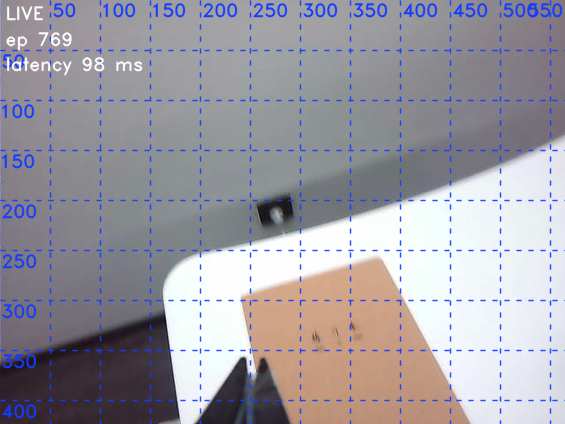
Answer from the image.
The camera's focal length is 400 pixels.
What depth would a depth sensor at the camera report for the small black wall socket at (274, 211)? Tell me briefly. Somewhere near 1.008 meters.
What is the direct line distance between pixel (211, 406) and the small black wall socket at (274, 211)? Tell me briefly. Approximately 0.929 meters.
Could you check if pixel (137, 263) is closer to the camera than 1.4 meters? yes
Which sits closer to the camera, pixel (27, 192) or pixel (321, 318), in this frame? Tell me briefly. Should be pixel (321, 318).
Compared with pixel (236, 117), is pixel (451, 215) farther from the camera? no
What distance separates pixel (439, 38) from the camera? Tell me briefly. I'd say 0.778 meters.
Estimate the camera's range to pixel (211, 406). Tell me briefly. 0.080 meters from the camera.
